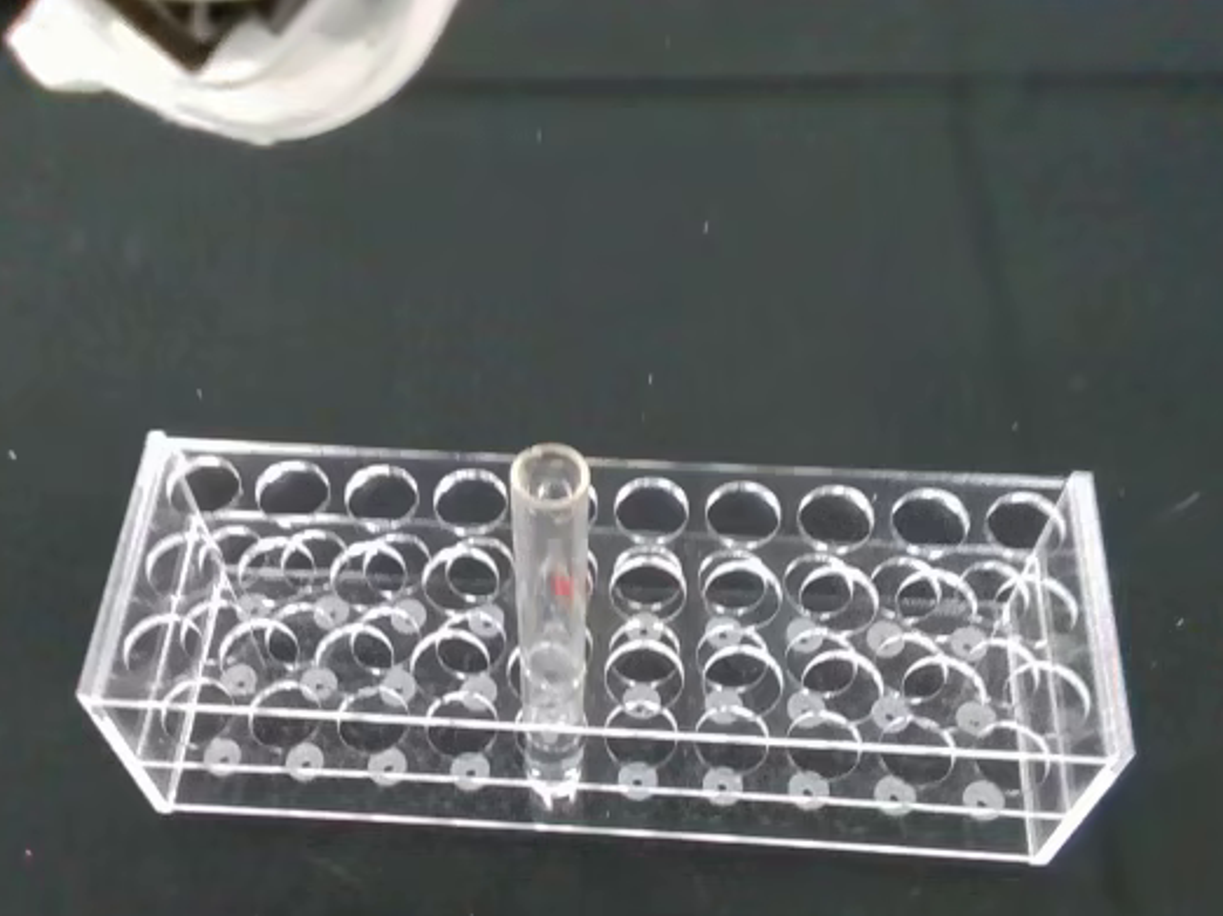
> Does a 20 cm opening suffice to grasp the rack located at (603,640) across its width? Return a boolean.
True
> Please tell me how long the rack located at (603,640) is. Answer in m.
0.249 m, roughly.
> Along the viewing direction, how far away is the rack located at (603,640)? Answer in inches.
Estimated at 16.0 in.
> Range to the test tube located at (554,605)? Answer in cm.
Somewhere near 31.9 cm.
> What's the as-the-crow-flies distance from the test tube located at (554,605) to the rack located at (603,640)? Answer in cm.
My estimate is 8.8 cm.
